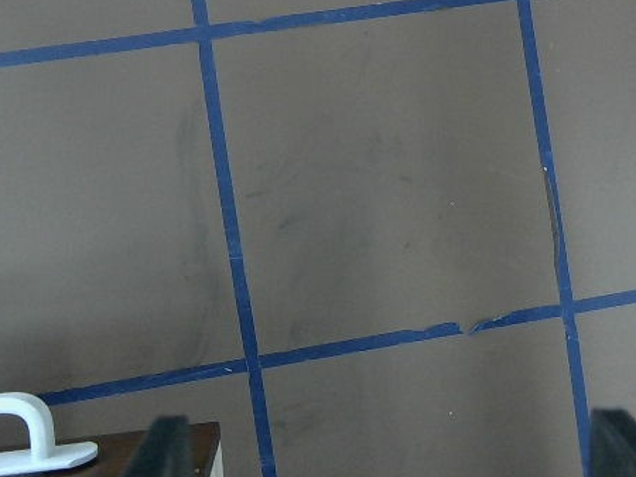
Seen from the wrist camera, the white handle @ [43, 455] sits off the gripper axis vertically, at 82 mm down.
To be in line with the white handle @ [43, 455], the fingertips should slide 151 mm left.
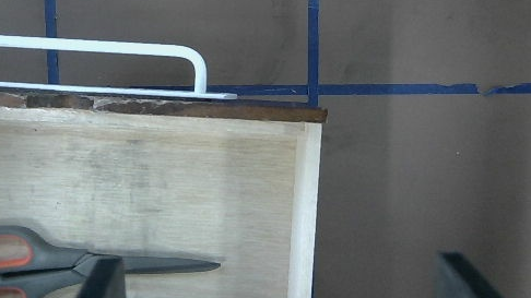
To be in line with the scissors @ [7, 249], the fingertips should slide 180 mm left.
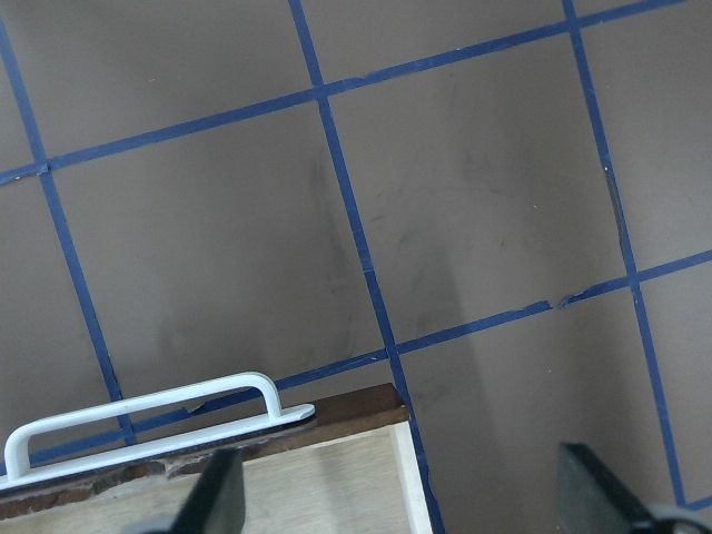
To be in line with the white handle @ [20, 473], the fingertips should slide 215 mm left.
